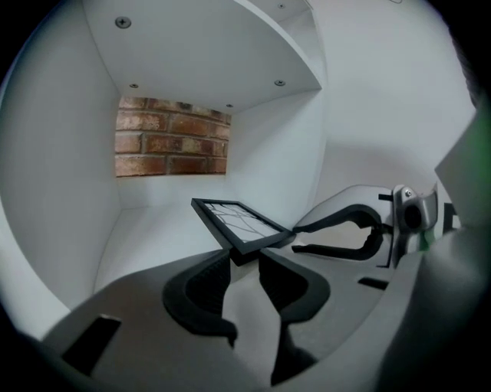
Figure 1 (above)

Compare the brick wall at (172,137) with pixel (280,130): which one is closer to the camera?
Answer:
pixel (280,130)
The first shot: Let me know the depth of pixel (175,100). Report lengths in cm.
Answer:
about 18.0 cm
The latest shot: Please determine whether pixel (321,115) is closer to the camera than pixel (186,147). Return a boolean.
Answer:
true
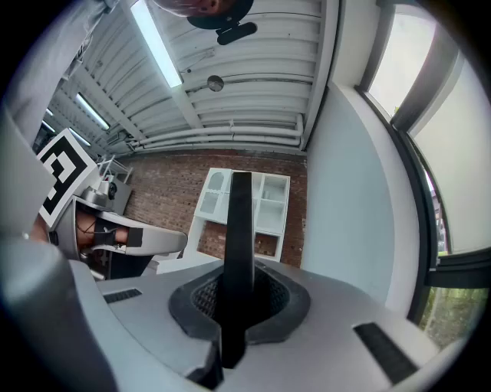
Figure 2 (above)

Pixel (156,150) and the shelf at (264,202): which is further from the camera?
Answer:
pixel (156,150)
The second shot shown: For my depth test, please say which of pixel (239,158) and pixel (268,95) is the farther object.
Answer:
pixel (239,158)
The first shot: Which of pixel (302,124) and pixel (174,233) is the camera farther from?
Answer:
pixel (174,233)
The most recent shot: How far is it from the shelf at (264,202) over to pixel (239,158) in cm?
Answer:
about 95.8 cm
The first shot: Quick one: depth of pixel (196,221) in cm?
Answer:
about 20.1 cm
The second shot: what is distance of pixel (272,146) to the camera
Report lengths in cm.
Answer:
about 162.1 cm
